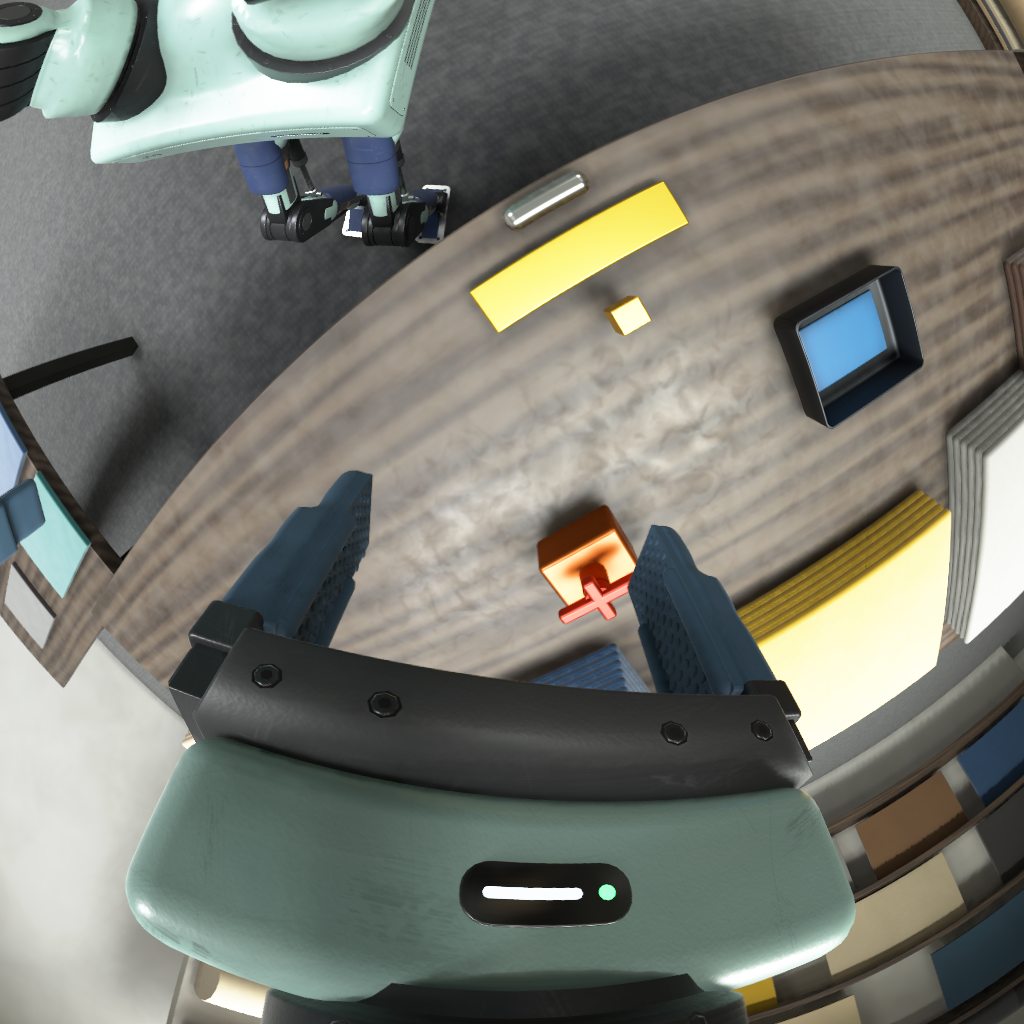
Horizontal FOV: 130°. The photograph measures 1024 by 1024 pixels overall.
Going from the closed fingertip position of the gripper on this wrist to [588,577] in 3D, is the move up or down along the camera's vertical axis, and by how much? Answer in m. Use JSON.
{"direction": "down", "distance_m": 0.055}

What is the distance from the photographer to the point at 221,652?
0.219ft

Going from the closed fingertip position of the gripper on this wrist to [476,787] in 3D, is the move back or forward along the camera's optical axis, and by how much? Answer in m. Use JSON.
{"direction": "back", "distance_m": 0.105}

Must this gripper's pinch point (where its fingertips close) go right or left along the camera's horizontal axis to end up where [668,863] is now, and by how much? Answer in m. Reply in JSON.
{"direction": "right", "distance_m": 0.020}

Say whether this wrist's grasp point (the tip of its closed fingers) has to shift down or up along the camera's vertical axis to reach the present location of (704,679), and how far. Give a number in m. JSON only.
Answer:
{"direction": "down", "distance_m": 0.033}

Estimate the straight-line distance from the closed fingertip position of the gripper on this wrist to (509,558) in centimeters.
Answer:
38.6

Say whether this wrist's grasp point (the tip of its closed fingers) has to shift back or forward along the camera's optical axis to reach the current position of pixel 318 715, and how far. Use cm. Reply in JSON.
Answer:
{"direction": "back", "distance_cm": 10.1}

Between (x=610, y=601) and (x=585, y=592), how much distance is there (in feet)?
0.088

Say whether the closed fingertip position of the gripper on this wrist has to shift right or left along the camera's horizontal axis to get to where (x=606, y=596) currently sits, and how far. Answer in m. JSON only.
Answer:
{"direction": "right", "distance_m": 0.093}

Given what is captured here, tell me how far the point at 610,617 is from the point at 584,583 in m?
0.051

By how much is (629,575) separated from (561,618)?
80mm

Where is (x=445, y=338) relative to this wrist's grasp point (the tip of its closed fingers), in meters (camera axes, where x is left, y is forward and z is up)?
(0.064, 0.265, 0.178)

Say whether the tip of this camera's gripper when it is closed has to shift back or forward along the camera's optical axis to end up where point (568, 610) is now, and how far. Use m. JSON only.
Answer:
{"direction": "forward", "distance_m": 0.286}

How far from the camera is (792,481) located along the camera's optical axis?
0.488m

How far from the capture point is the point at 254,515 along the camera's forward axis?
50.9cm

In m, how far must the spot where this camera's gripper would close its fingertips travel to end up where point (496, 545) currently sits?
0.376

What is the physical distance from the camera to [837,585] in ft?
1.606

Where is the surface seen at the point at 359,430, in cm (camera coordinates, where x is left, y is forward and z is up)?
(16.4, 46.1, 8.8)

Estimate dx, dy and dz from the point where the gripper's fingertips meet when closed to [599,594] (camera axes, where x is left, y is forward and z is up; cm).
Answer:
(-8.6, 27.3, -7.2)

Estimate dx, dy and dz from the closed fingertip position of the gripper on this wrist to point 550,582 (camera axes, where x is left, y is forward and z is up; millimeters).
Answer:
(-43, 326, -68)
